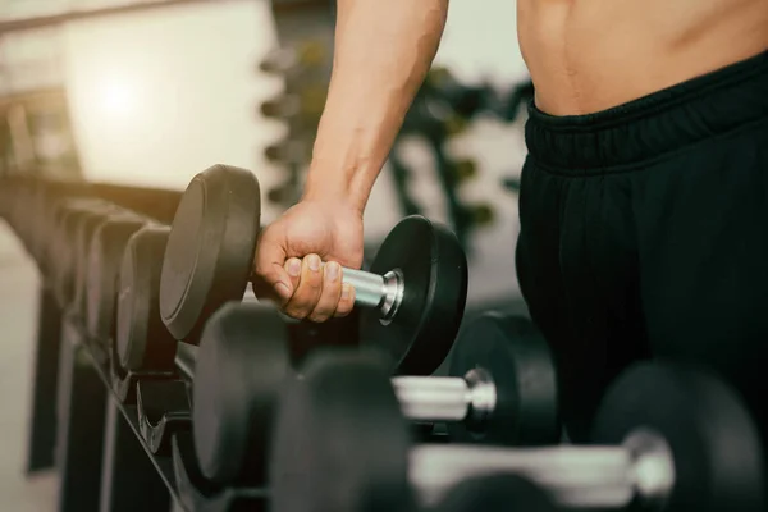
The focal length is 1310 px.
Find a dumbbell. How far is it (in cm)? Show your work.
Position in the image: (461, 400)
Endpoints: (192, 394), (553, 384)
Apparent size = √((553 - 192)² + (394 - 384)²) = 361 px
True size ≈ 32.1 cm
Depth = focal length × true size / apparent size = 1310 × 32.1 / 361 = 116.5 cm
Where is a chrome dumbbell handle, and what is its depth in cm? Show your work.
Position in the image: (557, 470)
Endpoints: (408, 467), (672, 472)
Apparent size = √((672 - 408)² + (472 - 467)²) = 264 px
True size ≈ 20.3 cm
Depth = focal length × true size / apparent size = 1310 × 20.3 / 264 = 100.7 cm
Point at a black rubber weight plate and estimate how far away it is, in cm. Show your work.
Position in the image: (238, 392)
Endpoints: (227, 483), (248, 304)
Apparent size = √((248 - 227)² + (483 - 304)²) = 180 px
True size ≈ 15.8 cm
Depth = focal length × true size / apparent size = 1310 × 15.8 / 180 = 115.0 cm
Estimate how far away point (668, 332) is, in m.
1.343
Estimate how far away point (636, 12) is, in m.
1.420
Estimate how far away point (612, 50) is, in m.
1.453
